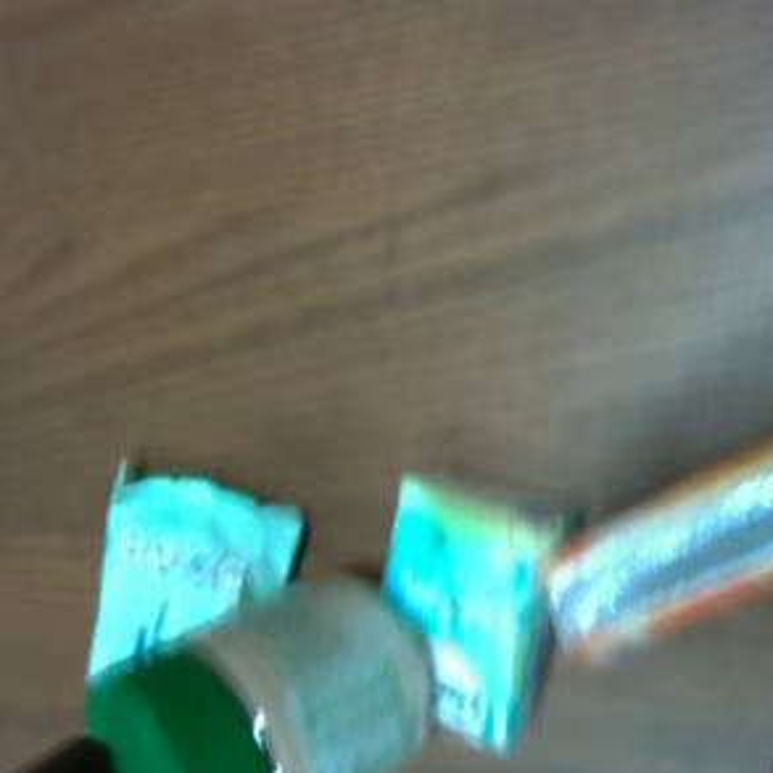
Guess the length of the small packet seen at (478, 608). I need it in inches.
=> Probably 3.0in.
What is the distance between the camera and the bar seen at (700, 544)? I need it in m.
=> I'd estimate 0.212m.
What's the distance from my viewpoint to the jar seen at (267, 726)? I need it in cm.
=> It's 22.4cm away.
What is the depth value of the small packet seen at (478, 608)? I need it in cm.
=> The small packet seen at (478, 608) sits about 25.1cm away.
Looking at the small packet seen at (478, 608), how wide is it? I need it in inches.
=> roughly 2.0in
